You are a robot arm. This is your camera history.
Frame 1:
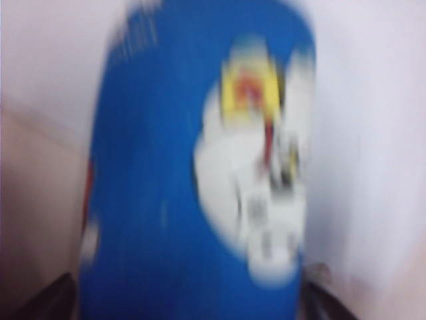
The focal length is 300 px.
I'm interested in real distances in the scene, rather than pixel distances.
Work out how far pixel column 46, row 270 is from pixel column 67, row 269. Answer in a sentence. From pixel column 46, row 270 to pixel column 67, row 269 it is 0.9 cm.
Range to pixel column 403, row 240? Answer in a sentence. The distance from the camera to pixel column 403, row 240 is 11.0 cm.
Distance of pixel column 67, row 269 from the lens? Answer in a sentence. Seen from the camera, pixel column 67, row 269 lies at a depth of 12.0 cm.
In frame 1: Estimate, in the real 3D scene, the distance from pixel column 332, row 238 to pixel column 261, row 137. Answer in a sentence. A string stretched from pixel column 332, row 238 to pixel column 261, row 137 would measure 5.7 cm.
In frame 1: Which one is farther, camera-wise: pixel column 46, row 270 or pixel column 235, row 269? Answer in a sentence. Of the two, pixel column 46, row 270 and pixel column 235, row 269, the farther is pixel column 46, row 270.
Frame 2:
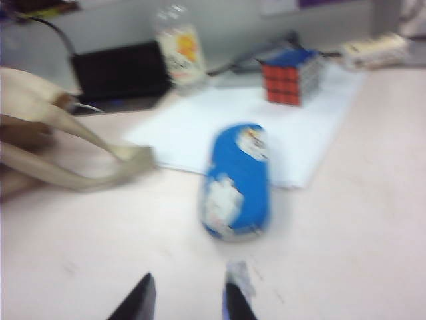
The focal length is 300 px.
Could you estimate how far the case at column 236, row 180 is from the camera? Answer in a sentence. The case at column 236, row 180 is at a depth of 27.2 cm.
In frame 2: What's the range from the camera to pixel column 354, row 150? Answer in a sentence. The estimated depth of pixel column 354, row 150 from the camera is 31.9 cm.
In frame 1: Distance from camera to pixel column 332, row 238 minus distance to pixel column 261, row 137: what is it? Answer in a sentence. The extra depth of pixel column 332, row 238 over pixel column 261, row 137 is 3.4 cm.
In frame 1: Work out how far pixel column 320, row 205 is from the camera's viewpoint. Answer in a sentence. The distance from the camera to pixel column 320, row 205 comes out to 11.2 cm.
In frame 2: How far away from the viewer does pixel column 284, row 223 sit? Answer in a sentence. Pixel column 284, row 223 has a depth from the camera of 26.3 cm.
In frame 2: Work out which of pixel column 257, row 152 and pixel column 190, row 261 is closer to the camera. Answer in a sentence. Checking pixel column 257, row 152 against pixel column 190, row 261, the one with less depth is pixel column 190, row 261.
